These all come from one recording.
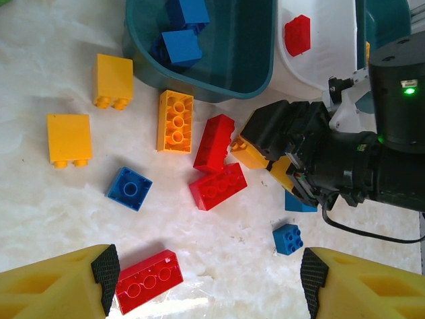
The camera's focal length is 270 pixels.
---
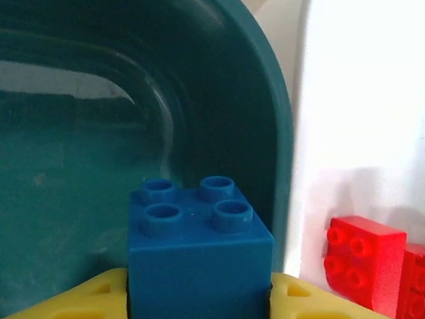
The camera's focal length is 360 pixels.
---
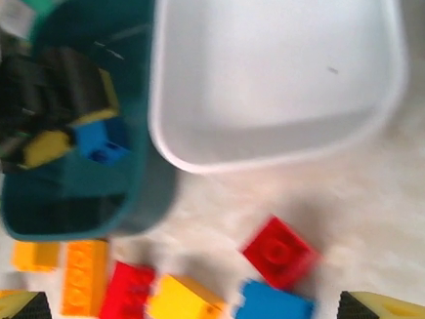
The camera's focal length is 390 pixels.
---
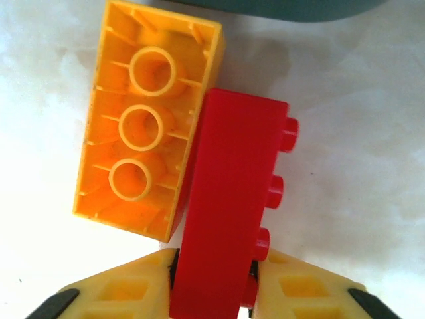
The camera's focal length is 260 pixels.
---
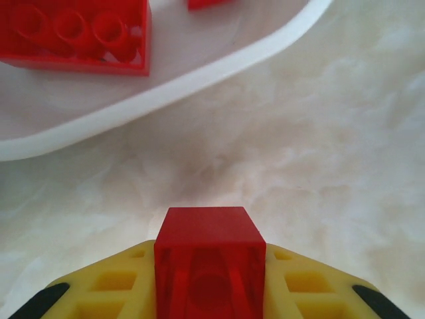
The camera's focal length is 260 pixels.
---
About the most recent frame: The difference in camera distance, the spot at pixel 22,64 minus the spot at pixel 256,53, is -22 mm.
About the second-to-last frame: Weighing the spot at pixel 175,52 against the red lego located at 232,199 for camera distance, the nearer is the red lego located at 232,199.
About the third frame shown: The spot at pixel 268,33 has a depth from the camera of 330 mm.
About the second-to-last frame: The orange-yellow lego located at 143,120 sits 86 mm from the camera.
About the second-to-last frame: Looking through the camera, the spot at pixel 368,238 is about 94 mm away.
